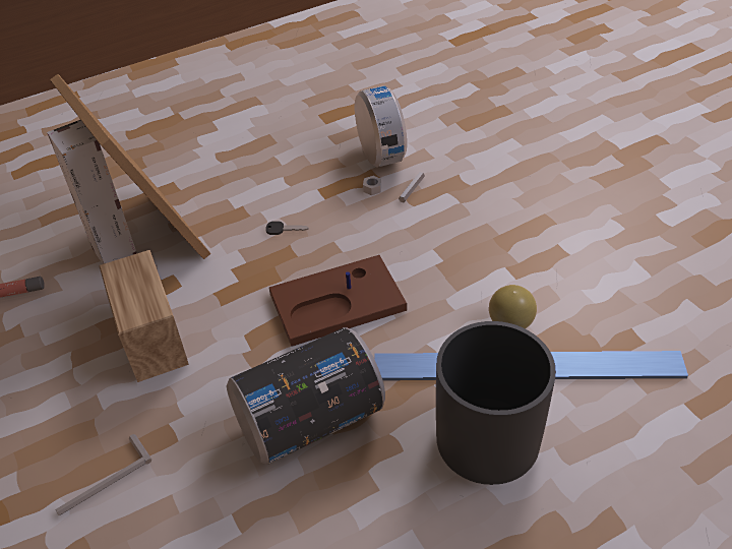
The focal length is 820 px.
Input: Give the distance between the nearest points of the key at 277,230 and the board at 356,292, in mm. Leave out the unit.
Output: 73
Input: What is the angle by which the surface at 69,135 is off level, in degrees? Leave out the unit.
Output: 0
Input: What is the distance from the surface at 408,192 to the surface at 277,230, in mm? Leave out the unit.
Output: 147
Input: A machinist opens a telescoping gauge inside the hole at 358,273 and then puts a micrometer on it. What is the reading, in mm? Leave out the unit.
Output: 14
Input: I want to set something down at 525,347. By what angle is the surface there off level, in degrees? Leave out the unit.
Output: 90
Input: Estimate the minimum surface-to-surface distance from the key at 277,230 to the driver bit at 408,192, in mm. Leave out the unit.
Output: 103
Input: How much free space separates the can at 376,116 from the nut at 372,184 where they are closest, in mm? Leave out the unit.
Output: 13
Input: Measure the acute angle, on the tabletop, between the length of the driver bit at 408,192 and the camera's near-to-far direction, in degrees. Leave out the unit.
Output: 32
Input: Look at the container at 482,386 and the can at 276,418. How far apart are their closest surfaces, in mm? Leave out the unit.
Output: 42
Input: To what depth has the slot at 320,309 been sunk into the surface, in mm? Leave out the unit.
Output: 6
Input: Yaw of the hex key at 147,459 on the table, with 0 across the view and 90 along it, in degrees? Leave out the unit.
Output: 37
